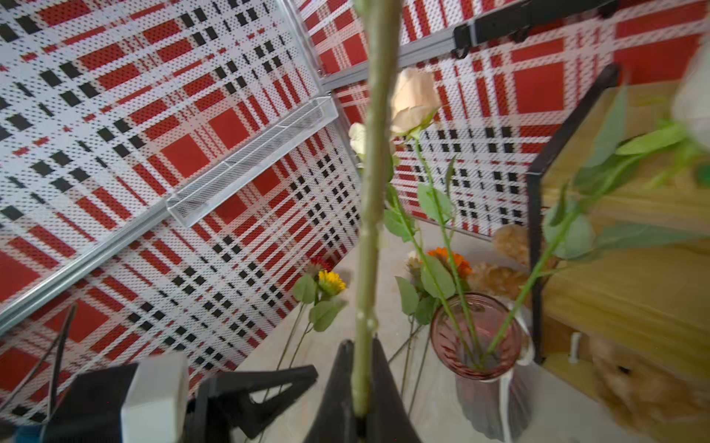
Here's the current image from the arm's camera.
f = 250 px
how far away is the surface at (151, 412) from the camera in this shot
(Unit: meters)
0.116 meters
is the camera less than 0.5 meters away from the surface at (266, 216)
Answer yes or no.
no
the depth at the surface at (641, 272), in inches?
11.6 inches
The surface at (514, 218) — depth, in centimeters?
59.3 centimeters
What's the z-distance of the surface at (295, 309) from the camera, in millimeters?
762 millimeters
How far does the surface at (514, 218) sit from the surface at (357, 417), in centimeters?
64.9 centimeters
